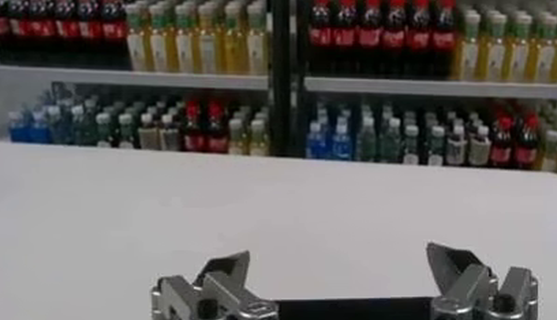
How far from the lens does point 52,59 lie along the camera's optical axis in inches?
58.06

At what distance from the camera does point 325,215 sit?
0.542 metres

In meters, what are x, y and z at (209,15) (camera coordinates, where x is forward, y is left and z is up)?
(1.353, 0.197, 0.421)

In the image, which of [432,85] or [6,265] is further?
[432,85]

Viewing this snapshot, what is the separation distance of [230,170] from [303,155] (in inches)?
31.71

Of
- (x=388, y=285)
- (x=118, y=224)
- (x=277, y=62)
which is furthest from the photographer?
(x=277, y=62)

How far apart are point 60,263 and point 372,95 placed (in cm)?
125.1

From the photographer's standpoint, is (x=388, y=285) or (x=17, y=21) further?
(x=17, y=21)

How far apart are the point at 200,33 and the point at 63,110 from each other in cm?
53.4

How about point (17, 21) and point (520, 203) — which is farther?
point (17, 21)

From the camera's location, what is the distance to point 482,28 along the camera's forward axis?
1.266m

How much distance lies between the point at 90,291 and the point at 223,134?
1.051 m

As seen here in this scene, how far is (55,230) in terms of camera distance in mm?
529

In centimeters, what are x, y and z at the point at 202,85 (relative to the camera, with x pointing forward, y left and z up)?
(139.4, 22.3, 22.3)

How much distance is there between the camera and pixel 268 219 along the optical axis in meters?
0.536

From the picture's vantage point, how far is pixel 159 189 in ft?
1.990

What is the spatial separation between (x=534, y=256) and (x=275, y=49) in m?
0.919

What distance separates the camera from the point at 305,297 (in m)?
0.419

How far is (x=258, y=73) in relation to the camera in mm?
1371

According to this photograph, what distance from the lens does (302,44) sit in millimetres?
1314

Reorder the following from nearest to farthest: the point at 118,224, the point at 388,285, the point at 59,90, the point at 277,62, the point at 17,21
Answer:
the point at 388,285
the point at 118,224
the point at 277,62
the point at 17,21
the point at 59,90

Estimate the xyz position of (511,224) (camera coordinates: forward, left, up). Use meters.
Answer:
(0.508, -0.276, -0.077)

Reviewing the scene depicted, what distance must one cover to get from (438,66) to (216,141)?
2.385 feet
